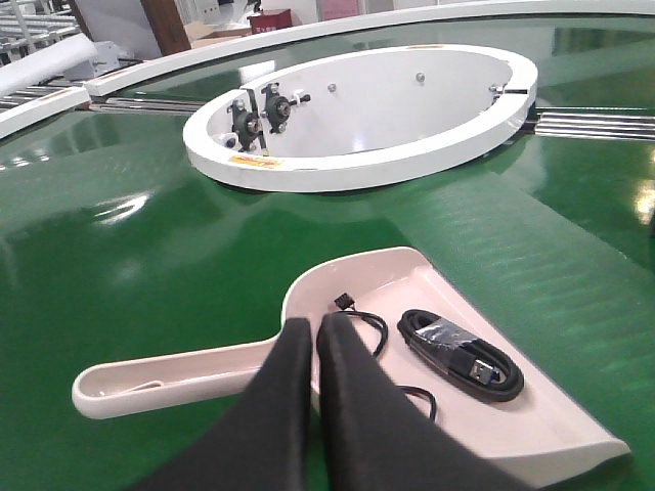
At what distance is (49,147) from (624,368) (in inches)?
40.75

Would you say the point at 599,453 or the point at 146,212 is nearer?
the point at 599,453

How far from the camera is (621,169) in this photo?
22.95 inches

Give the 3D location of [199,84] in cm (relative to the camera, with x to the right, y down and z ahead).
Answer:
(-30.0, -36.2, 131.9)

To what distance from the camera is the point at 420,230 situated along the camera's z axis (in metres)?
0.54

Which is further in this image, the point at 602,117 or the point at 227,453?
the point at 602,117

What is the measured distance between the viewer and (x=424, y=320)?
1.284 feet

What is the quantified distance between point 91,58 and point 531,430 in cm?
182.4

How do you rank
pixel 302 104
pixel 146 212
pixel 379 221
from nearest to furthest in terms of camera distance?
pixel 379 221
pixel 146 212
pixel 302 104

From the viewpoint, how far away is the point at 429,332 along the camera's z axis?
1.231 ft

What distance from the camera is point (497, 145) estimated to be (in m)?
0.67

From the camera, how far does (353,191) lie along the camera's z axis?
63.6 cm

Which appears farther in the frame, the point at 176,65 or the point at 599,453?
the point at 176,65

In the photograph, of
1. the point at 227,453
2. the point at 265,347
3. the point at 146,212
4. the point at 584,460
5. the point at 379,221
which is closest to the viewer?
the point at 227,453

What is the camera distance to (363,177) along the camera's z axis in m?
0.62

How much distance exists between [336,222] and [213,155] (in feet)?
0.78

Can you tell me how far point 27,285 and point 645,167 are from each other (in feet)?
2.33

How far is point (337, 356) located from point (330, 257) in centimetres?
42.2

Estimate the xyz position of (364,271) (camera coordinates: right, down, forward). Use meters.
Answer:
(0.045, 0.043, 0.448)

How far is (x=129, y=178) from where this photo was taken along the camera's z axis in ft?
2.62

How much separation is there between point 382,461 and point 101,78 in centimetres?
150.7

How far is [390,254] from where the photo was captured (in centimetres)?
45.8

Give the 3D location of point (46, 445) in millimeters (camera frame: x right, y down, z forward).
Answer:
(-194, 162, 369)
